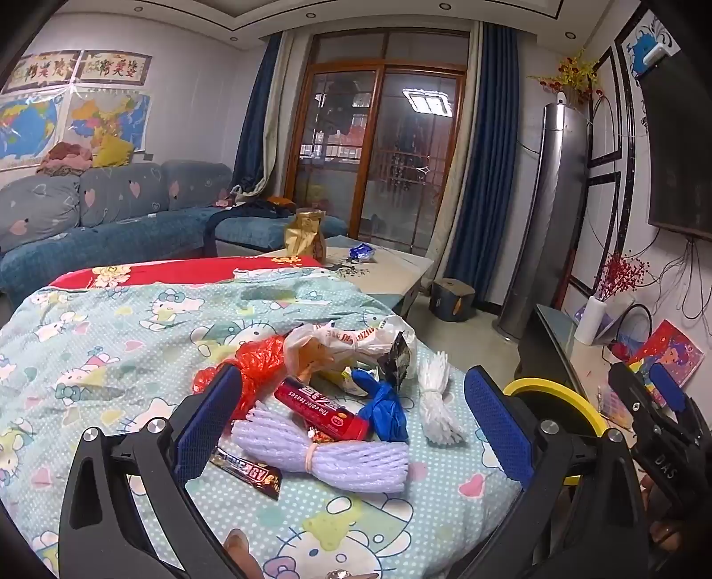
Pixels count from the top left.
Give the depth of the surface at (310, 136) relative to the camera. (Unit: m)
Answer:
2.569 metres
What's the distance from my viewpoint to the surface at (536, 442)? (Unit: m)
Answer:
0.058 metres
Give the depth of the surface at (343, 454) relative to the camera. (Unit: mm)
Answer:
196 millimetres
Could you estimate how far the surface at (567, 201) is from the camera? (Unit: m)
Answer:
1.350 metres
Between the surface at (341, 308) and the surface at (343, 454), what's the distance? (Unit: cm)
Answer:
28.8 centimetres
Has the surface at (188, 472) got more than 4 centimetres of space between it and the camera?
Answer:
Yes
